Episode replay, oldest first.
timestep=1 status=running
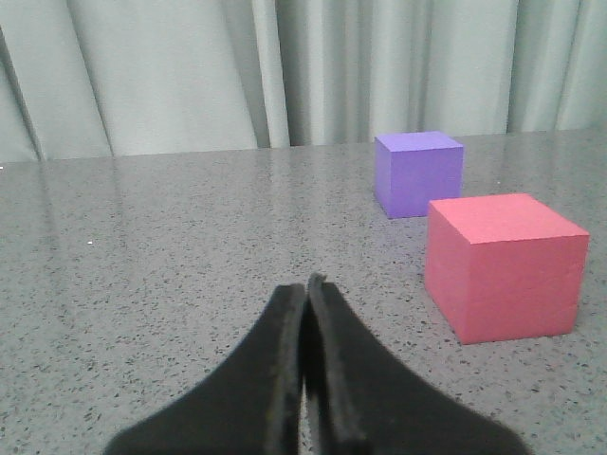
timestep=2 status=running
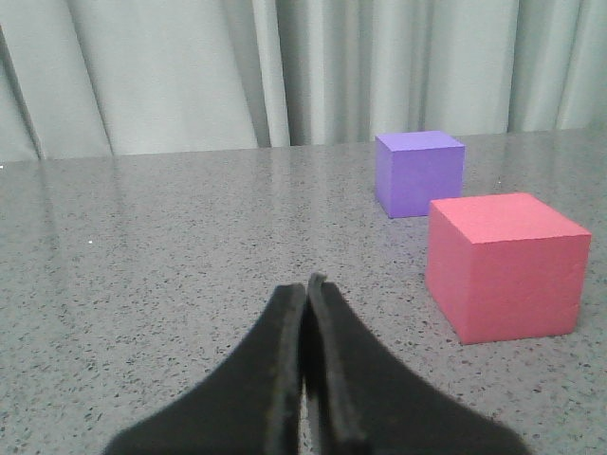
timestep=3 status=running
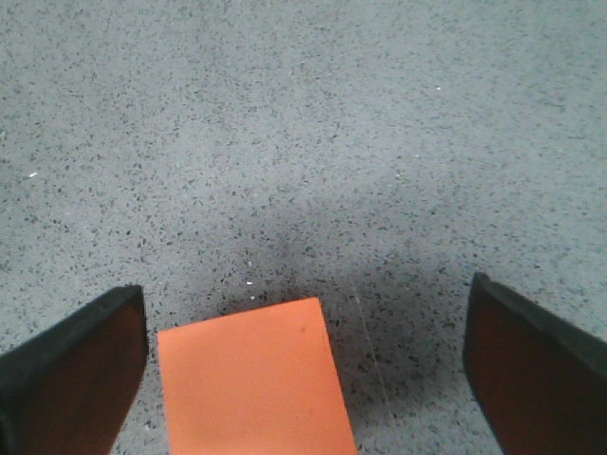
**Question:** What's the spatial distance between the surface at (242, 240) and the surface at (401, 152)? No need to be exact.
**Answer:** 11 cm.

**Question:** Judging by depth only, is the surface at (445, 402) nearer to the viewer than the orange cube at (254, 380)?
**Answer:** No.

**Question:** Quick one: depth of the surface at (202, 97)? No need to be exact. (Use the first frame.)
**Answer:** 62 cm.

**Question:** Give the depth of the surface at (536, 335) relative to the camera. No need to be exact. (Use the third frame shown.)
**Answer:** 8 cm.

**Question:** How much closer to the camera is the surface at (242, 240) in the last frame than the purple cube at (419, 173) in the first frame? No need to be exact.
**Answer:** 13 cm.

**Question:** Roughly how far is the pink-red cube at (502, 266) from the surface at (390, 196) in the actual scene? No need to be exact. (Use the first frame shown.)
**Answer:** 17 cm.

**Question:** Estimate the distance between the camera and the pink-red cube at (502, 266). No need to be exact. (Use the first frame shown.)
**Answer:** 23 cm.

